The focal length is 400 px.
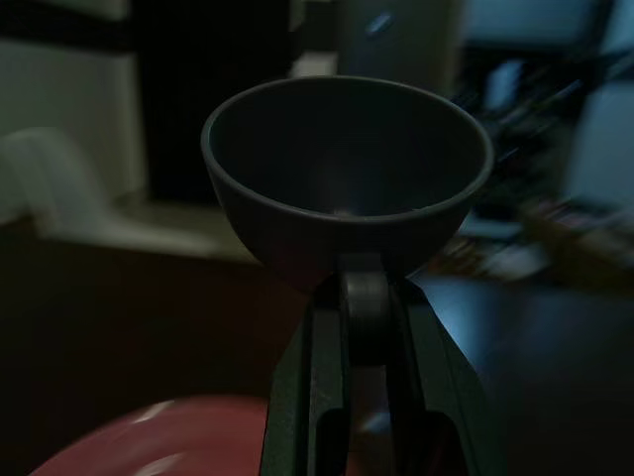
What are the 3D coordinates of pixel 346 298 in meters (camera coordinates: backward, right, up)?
(-0.090, 0.006, -0.014)

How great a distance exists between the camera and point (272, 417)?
69 millimetres

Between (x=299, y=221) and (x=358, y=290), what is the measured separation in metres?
0.023

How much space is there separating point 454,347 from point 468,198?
0.148 feet

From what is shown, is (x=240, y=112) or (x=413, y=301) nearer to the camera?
(x=413, y=301)

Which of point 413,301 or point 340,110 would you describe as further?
point 340,110

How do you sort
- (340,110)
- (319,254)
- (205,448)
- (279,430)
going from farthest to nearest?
(205,448) > (340,110) > (319,254) > (279,430)

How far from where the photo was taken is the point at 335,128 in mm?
168

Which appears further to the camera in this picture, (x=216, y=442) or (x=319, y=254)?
(x=216, y=442)

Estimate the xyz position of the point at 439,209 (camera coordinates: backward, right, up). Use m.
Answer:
(-0.103, 0.031, 0.006)

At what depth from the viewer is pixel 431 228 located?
10.8 cm

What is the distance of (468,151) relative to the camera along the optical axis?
133 millimetres

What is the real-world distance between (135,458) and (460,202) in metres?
0.256

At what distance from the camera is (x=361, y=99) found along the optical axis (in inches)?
6.40

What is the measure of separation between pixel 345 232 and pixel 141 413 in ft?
0.820

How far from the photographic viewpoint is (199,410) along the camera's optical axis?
0.278 m

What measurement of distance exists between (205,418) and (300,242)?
0.216 metres

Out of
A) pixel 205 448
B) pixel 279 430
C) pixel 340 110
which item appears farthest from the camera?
pixel 205 448

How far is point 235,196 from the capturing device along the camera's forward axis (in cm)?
10.9

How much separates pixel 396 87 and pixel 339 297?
99 mm

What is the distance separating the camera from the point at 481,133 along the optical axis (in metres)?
0.127

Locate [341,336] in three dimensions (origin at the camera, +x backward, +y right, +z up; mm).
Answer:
(-80, 5, -20)

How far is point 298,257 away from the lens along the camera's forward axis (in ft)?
0.376
